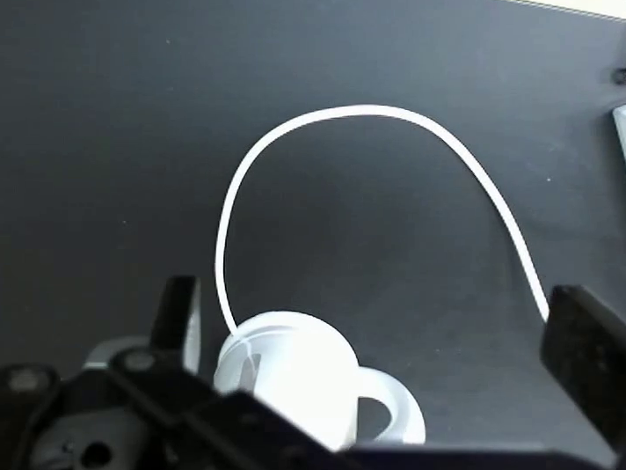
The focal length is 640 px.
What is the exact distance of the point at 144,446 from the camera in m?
0.11

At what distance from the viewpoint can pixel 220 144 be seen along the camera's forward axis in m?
0.55

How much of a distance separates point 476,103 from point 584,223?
13.8 cm

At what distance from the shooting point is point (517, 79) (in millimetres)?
518

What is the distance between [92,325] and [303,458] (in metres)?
0.58

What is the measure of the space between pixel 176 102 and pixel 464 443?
1.405ft

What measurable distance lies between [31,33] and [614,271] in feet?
1.75

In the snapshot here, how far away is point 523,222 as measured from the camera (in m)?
0.56

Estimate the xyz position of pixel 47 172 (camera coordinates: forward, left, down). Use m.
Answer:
(0.566, 0.241, -0.056)

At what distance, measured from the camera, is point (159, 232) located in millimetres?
583

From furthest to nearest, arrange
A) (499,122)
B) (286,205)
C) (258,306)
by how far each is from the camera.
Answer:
(258,306) → (286,205) → (499,122)

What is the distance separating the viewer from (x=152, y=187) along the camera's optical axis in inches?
22.28

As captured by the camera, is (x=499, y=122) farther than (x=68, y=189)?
No

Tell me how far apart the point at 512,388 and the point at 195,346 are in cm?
54.1

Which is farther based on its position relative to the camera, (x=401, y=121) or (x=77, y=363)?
(x=77, y=363)

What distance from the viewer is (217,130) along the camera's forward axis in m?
0.54

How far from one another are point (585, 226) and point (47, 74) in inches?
18.51

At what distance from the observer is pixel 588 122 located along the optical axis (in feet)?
1.73

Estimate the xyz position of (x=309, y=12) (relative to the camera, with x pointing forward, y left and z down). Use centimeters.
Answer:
(50.6, 0.4, -17.4)

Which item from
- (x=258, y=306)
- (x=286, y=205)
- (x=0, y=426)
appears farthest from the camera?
(x=258, y=306)

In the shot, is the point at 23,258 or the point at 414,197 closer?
the point at 414,197

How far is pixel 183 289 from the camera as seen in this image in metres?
0.15

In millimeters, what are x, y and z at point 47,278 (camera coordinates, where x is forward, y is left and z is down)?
(607, 258, 42)
